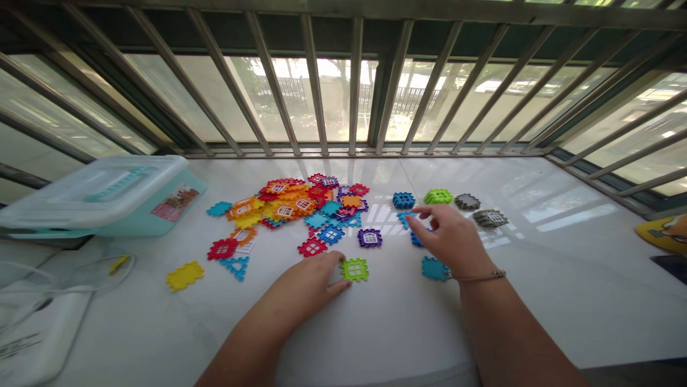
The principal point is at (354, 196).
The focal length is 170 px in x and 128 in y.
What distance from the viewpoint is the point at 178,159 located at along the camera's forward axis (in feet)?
1.288

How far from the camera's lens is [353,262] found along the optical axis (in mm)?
344

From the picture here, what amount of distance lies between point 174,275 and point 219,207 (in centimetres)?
19.7

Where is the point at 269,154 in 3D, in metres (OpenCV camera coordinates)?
(-0.301, -0.198, 0.591)

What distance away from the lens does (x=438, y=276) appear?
0.330 metres

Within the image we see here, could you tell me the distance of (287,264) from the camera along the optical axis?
1.108 feet

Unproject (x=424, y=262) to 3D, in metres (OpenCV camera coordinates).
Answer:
(0.148, 0.184, 0.347)

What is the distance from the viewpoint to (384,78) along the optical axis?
452mm

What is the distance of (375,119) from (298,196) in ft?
1.383

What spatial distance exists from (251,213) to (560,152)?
45.47 inches

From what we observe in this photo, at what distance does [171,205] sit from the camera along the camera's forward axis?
15.07 inches

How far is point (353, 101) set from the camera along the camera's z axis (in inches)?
17.53

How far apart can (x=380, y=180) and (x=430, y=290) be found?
603 millimetres

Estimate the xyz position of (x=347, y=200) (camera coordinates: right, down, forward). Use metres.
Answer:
(-0.018, 0.013, 0.444)

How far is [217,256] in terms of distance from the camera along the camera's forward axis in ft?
1.134

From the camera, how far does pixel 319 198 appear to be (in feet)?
1.484
